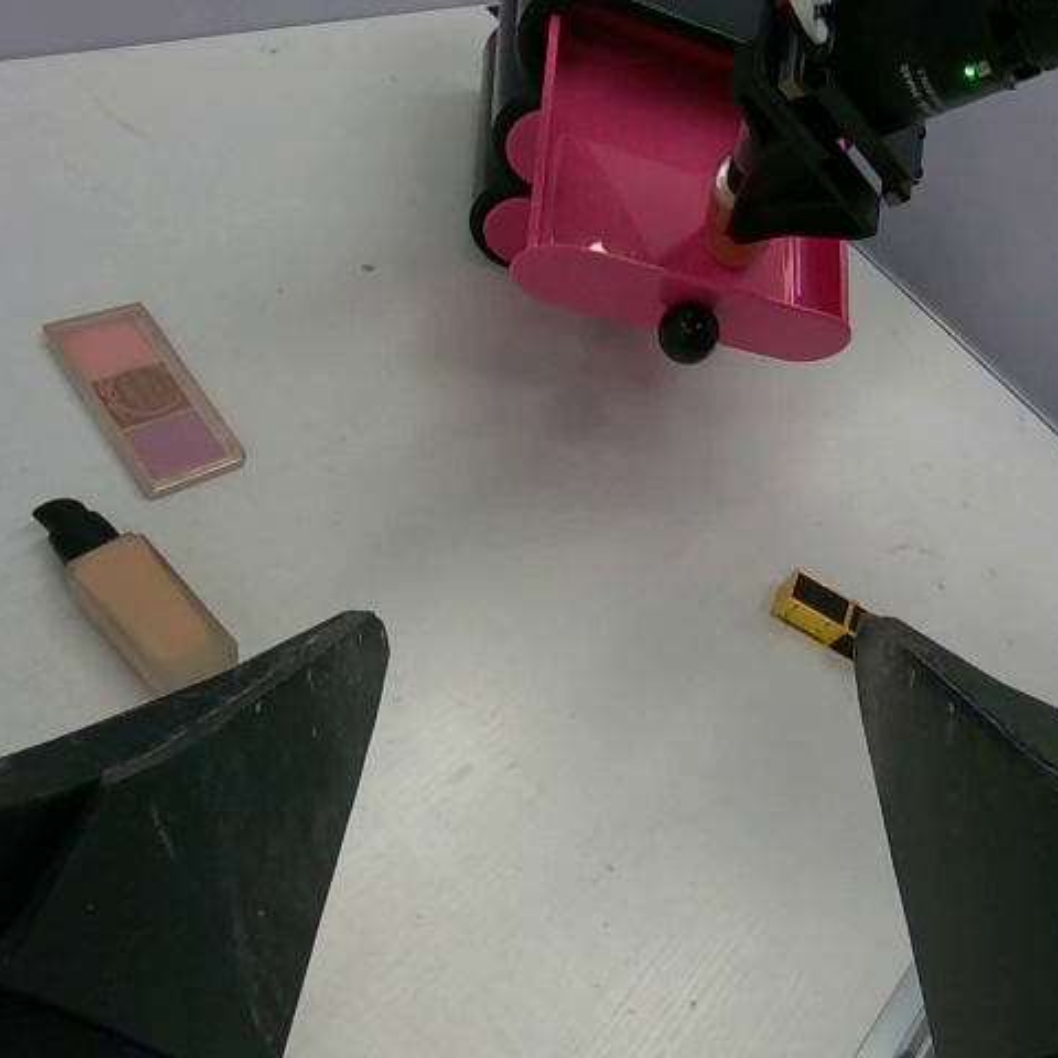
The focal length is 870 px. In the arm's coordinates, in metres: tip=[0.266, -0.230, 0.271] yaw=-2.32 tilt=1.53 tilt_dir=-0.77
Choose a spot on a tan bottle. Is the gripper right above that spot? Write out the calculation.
Tan bottle: pixel (137, 600)
Spot straight below the gripper: (401, 936)
Gap right in the picture ≈ -0.126 m
Gap up in the picture ≈ 0.105 m
Picture right, in the arm's axes = (cos(yaw), sin(yaw)) = (cos(-2.32), sin(-2.32)) = (-0.681, -0.732)
Picture up, in the arm's axes = (-sin(yaw), cos(yaw)) = (0.732, -0.681)
Move = gap right * picture right + gap up * picture up = -0.126 * (-0.681, -0.732) + 0.105 * (0.732, -0.681) = (0.163, 0.021) m
Goal = tip + move = (0.266, -0.230) + (0.163, 0.021) = (0.429, -0.209) m
Distance to move = sqrt(0.163^2 + 0.021^2) = 0.164 m
Lined up (within 0.02 m)? 0.164 >= 0.02, so no
